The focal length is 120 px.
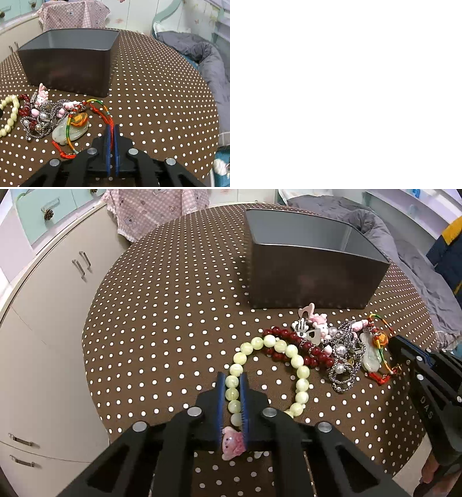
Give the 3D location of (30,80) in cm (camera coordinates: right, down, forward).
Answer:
(-13.9, -2.3, 16.3)

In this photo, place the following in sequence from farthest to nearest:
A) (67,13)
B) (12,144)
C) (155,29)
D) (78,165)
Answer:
(155,29) > (67,13) > (12,144) > (78,165)

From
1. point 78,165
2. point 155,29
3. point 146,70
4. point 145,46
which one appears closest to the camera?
point 78,165

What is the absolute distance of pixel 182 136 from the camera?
0.13m

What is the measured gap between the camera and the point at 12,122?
109mm

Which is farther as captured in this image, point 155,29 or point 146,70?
point 155,29

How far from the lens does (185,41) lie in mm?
1111

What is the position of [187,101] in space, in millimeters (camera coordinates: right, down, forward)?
(119, 13, 171)

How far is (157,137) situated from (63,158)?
0.340 ft

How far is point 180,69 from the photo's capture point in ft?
0.81

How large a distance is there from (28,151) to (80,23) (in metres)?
1.09

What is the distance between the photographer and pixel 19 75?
7.33 inches

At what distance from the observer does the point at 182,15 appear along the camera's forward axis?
51.39 inches

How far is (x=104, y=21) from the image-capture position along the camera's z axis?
1304 millimetres

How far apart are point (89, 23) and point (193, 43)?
42.68 inches

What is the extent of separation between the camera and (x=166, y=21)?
1.42 m

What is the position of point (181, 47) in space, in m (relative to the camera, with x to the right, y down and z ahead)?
(0.690, -0.480, 1.050)

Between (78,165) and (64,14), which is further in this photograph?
(64,14)

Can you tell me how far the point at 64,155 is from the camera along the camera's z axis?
9.8 centimetres

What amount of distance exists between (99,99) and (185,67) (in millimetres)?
234

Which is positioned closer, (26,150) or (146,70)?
(26,150)

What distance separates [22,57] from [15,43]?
84.0 centimetres

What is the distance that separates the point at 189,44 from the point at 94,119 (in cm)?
131.2
